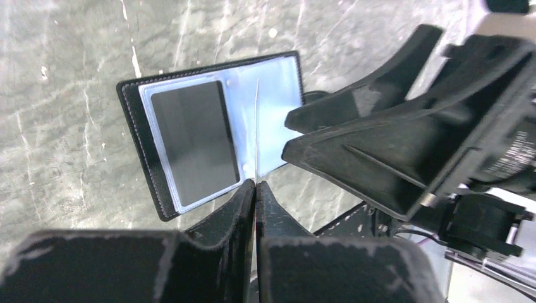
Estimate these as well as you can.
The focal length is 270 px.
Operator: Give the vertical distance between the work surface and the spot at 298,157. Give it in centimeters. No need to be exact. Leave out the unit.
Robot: 9
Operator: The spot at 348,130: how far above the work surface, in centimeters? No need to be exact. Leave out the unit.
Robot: 11
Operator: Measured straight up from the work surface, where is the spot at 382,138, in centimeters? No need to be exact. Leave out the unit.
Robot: 12
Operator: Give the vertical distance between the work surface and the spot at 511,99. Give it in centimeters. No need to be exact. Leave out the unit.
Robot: 17
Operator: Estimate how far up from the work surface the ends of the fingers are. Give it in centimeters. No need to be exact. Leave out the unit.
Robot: 8
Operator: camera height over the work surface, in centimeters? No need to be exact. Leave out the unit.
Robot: 20
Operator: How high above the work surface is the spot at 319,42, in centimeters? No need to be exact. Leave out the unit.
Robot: 0
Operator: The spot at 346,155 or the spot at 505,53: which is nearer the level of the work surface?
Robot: spot at 346,155
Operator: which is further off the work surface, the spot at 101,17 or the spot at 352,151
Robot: spot at 352,151
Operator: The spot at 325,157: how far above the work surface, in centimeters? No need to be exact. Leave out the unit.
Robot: 10
